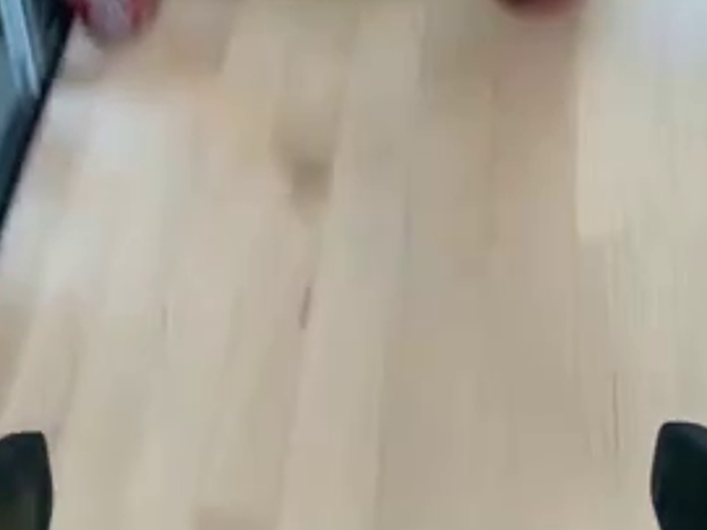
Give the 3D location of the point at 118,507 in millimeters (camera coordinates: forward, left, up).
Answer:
(449, 129, -133)

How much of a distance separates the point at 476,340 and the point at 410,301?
0.044 metres

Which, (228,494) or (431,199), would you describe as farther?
(431,199)

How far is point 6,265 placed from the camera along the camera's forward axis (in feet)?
1.850

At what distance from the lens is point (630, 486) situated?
0.399 meters

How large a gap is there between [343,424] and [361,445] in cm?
1.6

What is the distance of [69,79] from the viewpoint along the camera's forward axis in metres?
0.649

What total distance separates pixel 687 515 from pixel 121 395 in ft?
1.400

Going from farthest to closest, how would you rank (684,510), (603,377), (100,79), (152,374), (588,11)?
(100,79)
(588,11)
(152,374)
(603,377)
(684,510)

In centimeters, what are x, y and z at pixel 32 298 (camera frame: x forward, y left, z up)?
(54.2, 21.1, -2.2)

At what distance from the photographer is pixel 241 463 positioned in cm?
44.8

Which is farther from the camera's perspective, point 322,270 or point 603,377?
point 322,270

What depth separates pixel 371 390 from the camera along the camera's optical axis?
454 mm

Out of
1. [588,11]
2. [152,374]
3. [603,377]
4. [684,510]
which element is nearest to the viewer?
[684,510]

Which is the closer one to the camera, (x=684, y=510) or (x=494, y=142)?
(x=684, y=510)

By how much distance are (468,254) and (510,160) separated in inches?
2.62

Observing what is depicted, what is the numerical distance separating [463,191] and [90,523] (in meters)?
0.284

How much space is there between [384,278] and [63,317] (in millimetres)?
207

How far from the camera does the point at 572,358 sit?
1.441 feet

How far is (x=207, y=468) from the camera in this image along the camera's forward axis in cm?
45.0

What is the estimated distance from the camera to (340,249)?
1.661ft

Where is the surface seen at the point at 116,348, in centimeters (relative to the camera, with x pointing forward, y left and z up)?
(50.5, 14.5, -5.1)

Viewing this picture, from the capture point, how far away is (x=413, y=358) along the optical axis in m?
0.458
